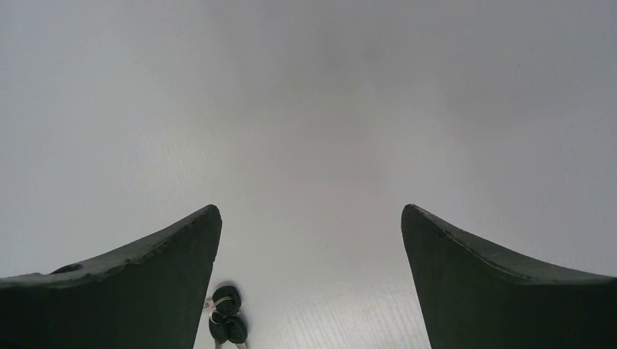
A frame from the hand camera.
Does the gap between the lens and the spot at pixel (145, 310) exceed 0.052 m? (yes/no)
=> yes
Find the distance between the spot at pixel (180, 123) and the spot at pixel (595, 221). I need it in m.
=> ~0.29 m
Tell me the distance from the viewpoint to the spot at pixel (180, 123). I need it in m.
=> Looks like 0.25 m.
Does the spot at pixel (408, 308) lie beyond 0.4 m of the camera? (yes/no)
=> no
